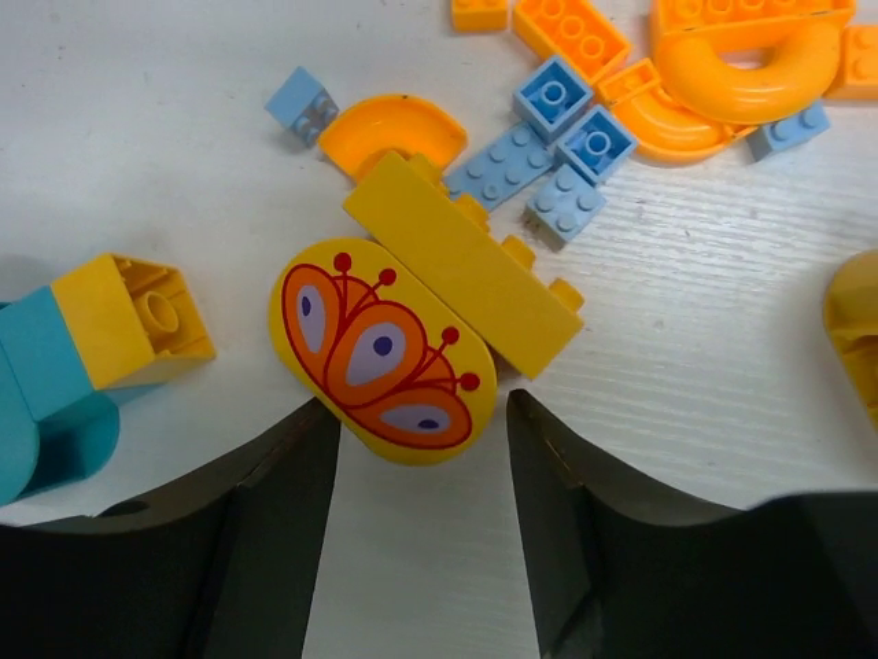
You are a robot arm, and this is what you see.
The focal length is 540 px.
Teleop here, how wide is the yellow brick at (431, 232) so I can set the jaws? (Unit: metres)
about 0.019m
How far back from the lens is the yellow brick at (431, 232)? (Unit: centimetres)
about 13.1cm
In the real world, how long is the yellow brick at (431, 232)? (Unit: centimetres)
about 6.3cm
